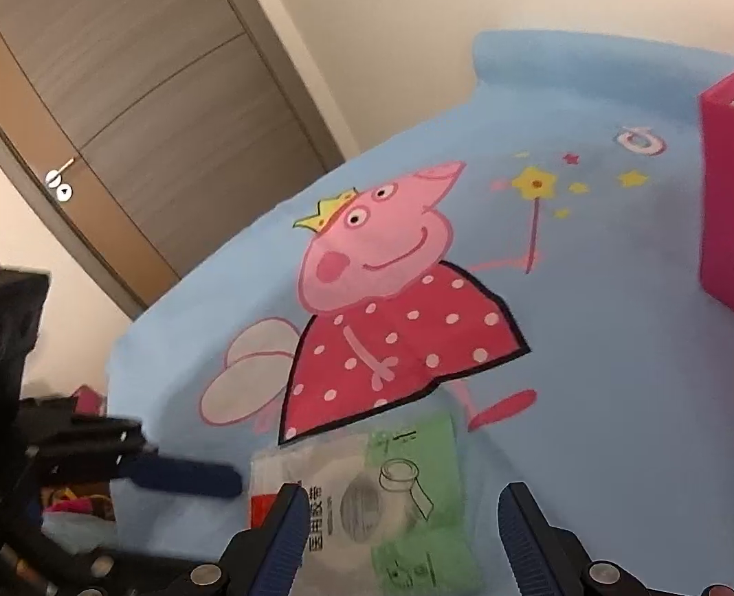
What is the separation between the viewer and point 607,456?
0.393 feet

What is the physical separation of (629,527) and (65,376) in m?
1.741

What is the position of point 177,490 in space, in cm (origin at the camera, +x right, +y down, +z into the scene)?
(-9.2, 8.5, 17.0)

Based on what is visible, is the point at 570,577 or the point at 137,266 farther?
the point at 137,266

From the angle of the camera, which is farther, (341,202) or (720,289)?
(341,202)

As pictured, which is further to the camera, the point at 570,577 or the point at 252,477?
the point at 252,477

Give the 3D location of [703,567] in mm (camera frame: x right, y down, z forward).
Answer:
(102, 76, 77)

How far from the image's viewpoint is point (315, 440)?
18.0 cm

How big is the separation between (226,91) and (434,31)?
0.815 m

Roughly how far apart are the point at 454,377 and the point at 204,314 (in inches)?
8.54

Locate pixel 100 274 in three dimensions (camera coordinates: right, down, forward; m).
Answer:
(-0.894, -0.124, 1.229)

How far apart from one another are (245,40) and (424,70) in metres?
0.734

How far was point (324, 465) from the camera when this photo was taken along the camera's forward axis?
6.58 inches

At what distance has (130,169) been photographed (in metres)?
1.133

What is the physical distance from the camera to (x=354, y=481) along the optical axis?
0.154 metres

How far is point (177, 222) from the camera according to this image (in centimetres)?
127.2

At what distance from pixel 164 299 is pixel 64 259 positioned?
113.6 cm

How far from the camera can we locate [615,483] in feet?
0.368

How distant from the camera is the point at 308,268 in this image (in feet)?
0.928

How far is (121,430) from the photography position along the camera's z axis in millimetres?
185

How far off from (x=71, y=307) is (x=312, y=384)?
1.433 meters

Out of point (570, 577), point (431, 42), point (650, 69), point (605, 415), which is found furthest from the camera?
point (431, 42)

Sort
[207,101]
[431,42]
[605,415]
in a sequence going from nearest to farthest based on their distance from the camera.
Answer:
[605,415] → [431,42] → [207,101]
